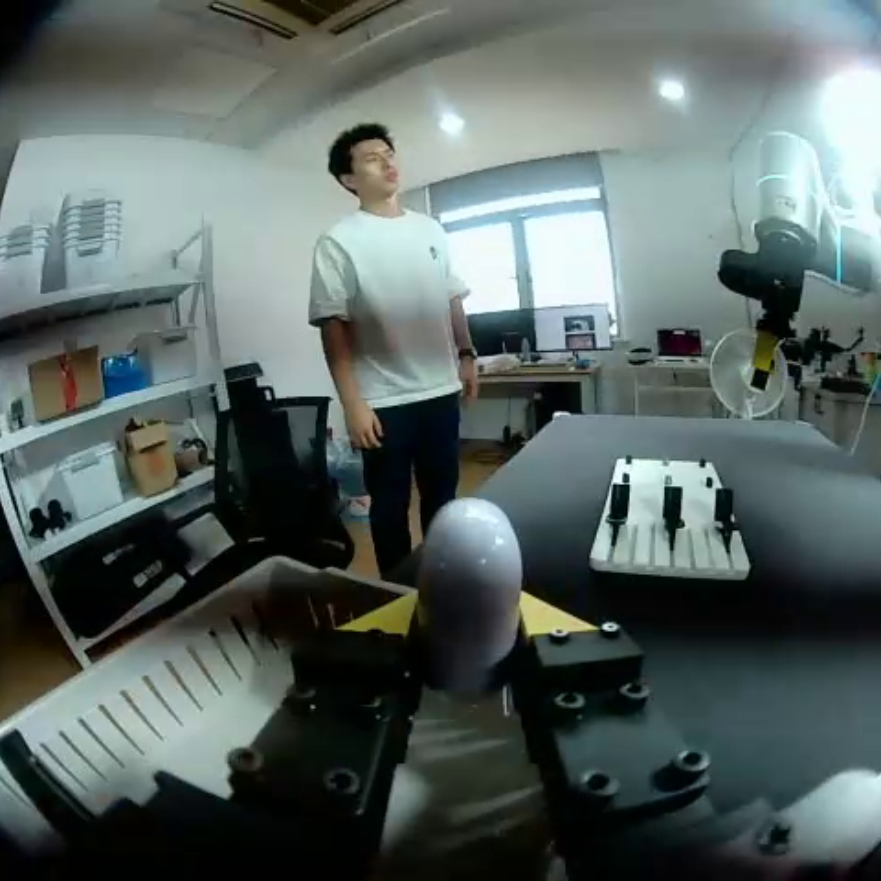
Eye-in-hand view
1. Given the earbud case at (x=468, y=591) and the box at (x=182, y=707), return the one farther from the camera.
box
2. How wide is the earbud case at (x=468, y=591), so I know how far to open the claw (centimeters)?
2.4
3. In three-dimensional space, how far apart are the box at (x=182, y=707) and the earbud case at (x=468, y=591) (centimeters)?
24.7
